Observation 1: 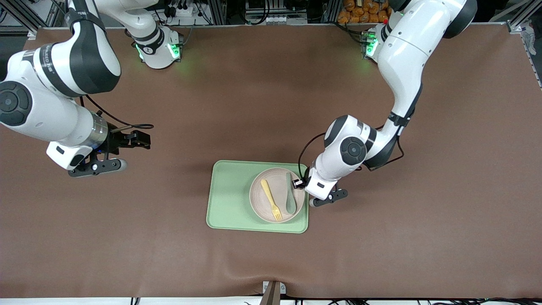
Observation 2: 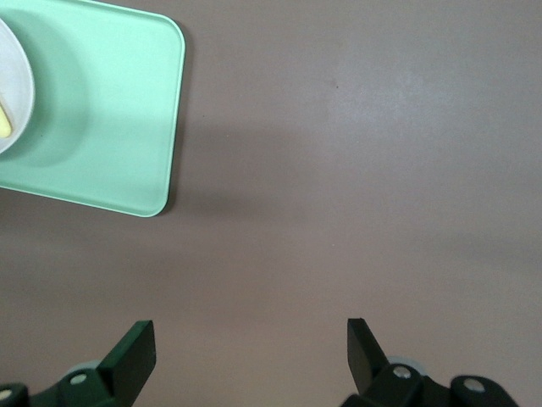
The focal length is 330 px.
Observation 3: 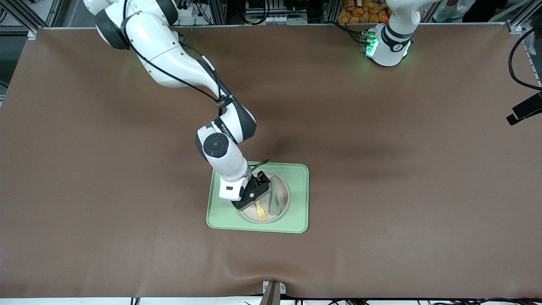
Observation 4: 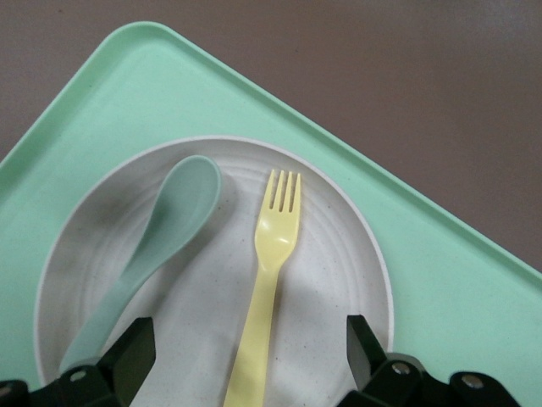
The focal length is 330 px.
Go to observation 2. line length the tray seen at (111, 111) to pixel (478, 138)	0.490 metres.
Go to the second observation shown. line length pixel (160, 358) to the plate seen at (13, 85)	0.462 metres.
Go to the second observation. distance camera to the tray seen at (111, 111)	0.443 metres.
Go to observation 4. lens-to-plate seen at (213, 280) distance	0.205 metres.
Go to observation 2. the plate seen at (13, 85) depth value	0.439 metres.
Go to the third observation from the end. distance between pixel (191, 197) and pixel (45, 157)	0.215 metres.
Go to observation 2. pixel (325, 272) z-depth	0.485 metres.
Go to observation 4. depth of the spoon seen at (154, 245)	0.191 metres.
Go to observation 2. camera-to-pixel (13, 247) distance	0.508 metres.
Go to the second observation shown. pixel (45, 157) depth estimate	0.464 metres.
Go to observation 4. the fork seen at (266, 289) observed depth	0.197 metres.
